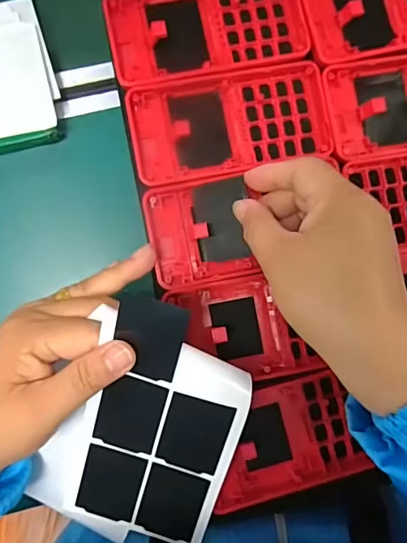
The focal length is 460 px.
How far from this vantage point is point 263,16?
29.6 centimetres

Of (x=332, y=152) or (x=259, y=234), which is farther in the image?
(x=332, y=152)

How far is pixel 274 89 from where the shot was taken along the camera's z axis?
29.2cm

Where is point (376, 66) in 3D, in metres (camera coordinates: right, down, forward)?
(0.111, -0.132, 0.290)

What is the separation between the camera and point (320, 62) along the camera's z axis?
0.287 metres

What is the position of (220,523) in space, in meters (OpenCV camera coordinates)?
(0.010, 0.153, 0.285)

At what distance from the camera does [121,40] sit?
288 millimetres

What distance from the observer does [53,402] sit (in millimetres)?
215

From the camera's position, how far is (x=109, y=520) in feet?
0.914

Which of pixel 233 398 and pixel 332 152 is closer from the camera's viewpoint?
pixel 233 398

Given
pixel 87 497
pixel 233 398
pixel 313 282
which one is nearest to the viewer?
pixel 313 282

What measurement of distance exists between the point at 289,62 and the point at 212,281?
0.149m

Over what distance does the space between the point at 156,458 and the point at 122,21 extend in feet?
0.872

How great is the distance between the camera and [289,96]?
0.293 meters

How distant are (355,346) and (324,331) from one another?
1.5 cm

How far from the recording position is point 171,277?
27.7 centimetres

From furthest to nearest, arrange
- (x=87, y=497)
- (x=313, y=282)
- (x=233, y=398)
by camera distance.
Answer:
(x=87, y=497) > (x=233, y=398) > (x=313, y=282)

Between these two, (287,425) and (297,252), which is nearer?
(297,252)

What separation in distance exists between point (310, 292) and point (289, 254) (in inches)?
0.81

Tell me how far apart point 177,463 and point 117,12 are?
0.899 feet

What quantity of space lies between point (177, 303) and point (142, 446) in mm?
81

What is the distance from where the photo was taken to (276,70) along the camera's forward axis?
29.0 cm

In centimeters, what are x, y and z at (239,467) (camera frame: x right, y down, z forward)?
(2.2, 11.9, 28.4)
